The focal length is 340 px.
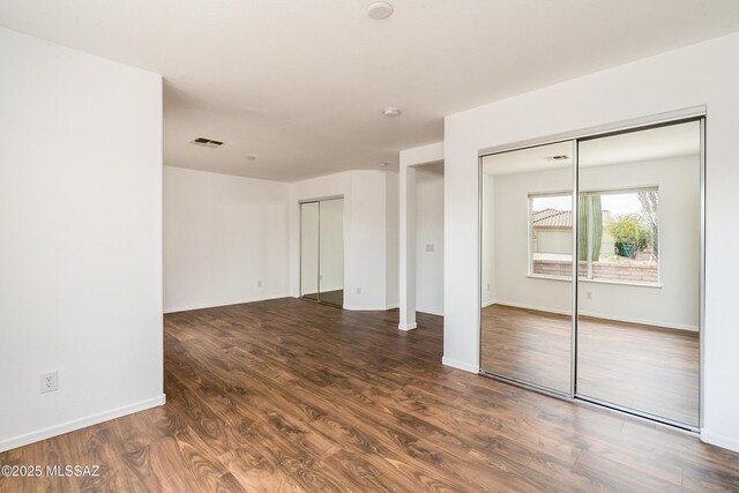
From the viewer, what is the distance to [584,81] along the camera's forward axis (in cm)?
261

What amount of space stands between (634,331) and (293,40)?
3323mm

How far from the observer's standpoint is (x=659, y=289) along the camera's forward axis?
2525 millimetres

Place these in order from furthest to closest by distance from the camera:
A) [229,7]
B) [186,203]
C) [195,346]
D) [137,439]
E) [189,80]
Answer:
1. [186,203]
2. [195,346]
3. [189,80]
4. [137,439]
5. [229,7]

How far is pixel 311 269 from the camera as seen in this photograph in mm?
7203

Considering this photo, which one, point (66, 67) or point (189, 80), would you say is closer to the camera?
point (66, 67)

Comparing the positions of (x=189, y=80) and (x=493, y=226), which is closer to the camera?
(x=189, y=80)

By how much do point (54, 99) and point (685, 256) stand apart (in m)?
4.38

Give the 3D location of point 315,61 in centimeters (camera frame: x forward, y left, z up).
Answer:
(239, 38, 130)

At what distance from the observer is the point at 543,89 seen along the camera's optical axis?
2.83 m

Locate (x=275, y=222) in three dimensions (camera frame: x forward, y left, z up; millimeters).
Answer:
(7273, 2024, 522)

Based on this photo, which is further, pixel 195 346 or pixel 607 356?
pixel 195 346

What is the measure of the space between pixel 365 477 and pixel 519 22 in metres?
2.72

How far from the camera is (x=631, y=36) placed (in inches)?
82.4

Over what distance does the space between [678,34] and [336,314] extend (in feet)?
16.9

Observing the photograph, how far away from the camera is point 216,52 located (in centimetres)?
228

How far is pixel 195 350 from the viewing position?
3.94 meters

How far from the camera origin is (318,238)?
7.08 m

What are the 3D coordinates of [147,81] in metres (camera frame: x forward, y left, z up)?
(2.55, 1.68, 1.25)

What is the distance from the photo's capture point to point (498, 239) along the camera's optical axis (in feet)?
10.8

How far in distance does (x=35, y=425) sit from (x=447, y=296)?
130 inches

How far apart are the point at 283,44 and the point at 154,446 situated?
2676mm

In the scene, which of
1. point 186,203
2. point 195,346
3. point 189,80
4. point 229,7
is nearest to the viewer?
point 229,7
